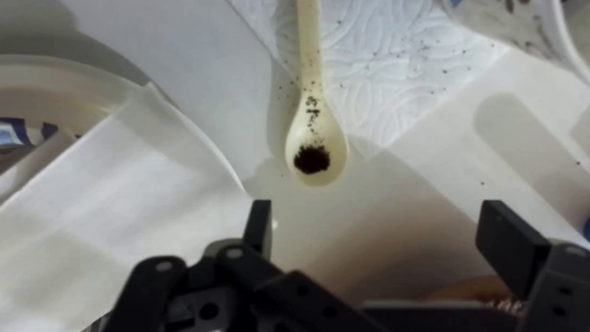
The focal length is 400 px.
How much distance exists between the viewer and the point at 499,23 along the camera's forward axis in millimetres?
141

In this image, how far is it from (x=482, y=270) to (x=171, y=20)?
25.1 cm

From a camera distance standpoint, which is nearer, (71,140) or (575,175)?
(71,140)

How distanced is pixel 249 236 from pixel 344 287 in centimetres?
16.4

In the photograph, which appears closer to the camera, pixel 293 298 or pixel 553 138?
pixel 293 298

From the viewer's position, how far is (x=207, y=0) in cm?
20.1

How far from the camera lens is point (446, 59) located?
21.6 centimetres

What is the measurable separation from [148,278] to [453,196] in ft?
0.66

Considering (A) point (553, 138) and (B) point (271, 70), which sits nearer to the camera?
(B) point (271, 70)

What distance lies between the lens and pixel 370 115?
8.87 inches

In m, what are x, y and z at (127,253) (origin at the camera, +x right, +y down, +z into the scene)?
(-0.090, 0.047, 0.213)

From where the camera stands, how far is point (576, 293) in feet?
0.29

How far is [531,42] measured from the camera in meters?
0.12

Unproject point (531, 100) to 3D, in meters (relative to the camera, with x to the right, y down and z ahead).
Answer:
(0.136, -0.038, 0.227)

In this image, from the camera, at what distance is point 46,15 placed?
203mm

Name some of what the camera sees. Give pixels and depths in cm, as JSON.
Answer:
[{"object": "spoon", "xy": [324, 126], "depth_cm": 22.6}]

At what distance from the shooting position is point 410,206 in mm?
250

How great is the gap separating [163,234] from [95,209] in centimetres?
3.5
